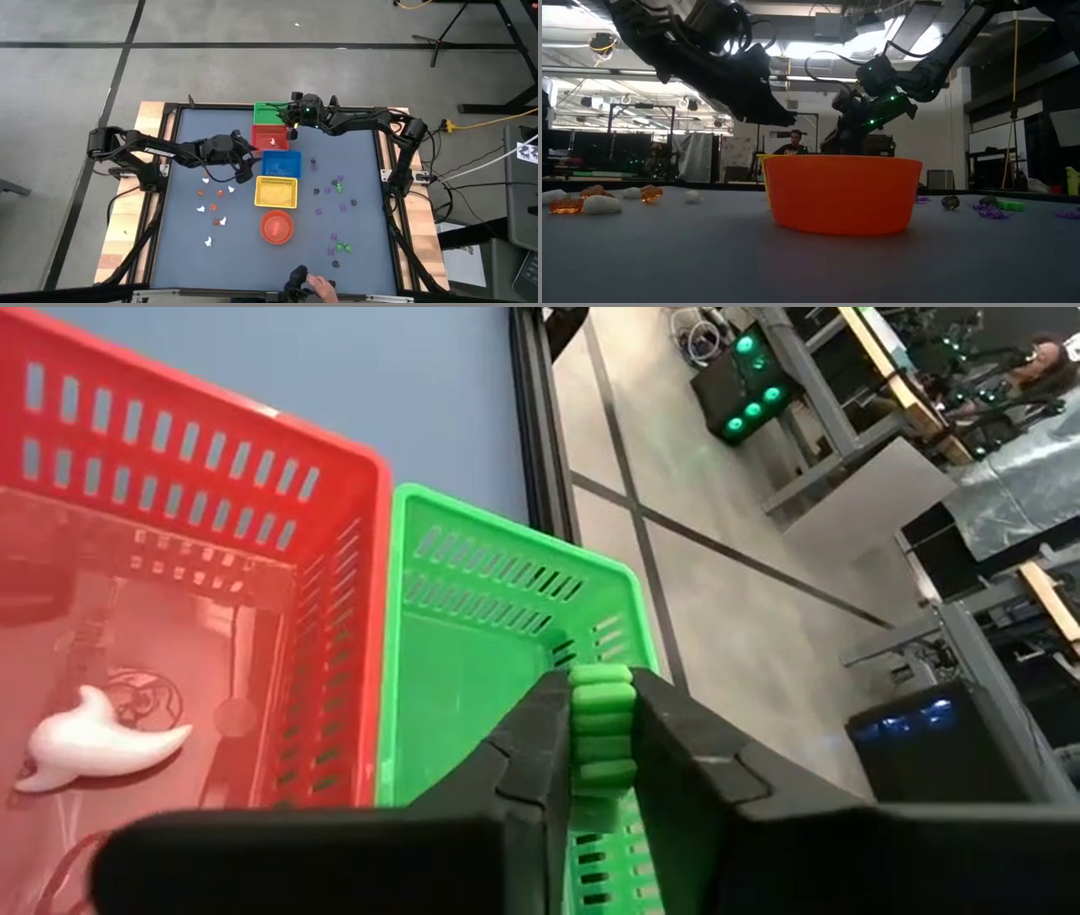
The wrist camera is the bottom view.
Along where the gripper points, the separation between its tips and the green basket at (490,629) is 13.2 cm.
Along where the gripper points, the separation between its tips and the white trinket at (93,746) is 2.0 cm.
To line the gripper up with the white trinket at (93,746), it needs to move 12.2 cm left.
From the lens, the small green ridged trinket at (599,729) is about 9.6 cm away.
